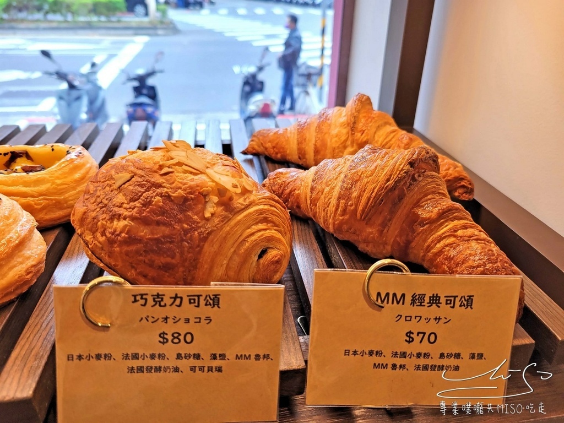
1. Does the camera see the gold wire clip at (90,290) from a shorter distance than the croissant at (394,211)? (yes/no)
Yes
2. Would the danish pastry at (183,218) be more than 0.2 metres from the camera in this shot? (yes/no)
Yes
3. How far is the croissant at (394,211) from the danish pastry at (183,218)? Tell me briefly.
Just about 0.126 metres.
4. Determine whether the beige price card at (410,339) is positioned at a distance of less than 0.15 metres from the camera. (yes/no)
No
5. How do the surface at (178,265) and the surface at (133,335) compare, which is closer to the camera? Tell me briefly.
The surface at (133,335) is nearer the lens.
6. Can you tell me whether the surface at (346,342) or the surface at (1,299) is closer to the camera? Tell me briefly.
That would be the surface at (346,342).
